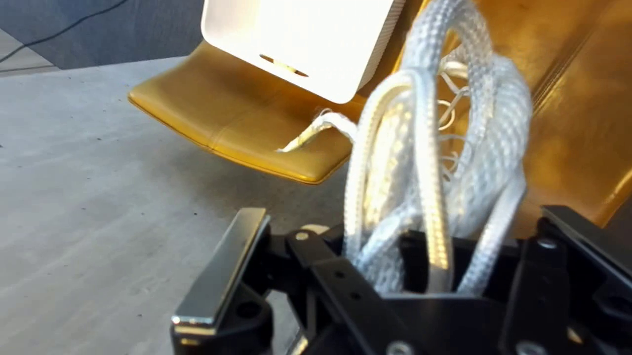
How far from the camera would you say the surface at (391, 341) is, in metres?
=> approximately 0.071 metres
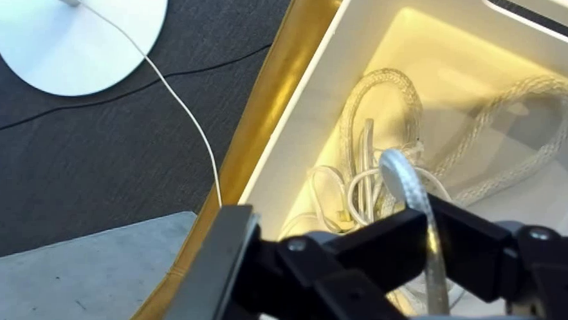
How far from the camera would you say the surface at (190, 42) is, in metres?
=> approximately 1.411 metres
